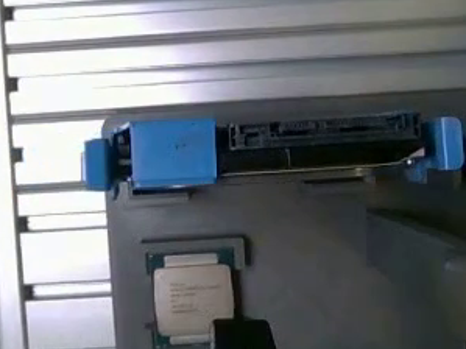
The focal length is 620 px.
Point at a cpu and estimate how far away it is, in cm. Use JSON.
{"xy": [192, 299], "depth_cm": 32.3}
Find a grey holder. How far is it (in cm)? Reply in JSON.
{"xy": [317, 284], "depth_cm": 33.8}
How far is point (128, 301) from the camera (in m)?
0.338
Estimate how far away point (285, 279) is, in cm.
33.8
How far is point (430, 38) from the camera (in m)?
0.339
